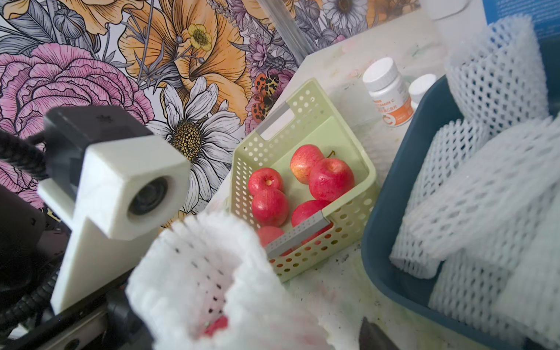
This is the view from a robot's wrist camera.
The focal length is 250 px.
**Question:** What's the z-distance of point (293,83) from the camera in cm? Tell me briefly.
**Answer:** The camera is 73.6 centimeters from point (293,83).

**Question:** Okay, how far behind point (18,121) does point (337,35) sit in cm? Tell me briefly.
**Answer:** It's 23.8 centimeters farther away.

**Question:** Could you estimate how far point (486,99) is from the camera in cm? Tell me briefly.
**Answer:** I'd say 22.8 centimeters.

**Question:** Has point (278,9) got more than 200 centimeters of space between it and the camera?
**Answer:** no

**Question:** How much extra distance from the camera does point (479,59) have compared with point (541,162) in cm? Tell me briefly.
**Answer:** Around 7.5 centimeters, I think.

